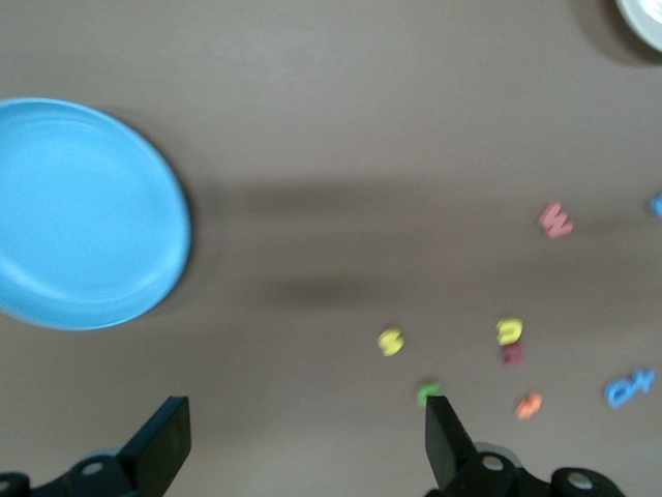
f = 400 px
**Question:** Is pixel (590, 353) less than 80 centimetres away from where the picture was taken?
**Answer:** Yes.

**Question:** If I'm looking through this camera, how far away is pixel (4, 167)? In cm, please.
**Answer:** About 33.2 centimetres.

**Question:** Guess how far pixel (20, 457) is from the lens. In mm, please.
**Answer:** About 427 millimetres.

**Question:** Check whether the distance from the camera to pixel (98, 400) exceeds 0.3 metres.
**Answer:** Yes.

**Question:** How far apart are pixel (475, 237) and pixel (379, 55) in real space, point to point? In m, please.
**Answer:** About 0.197 metres.

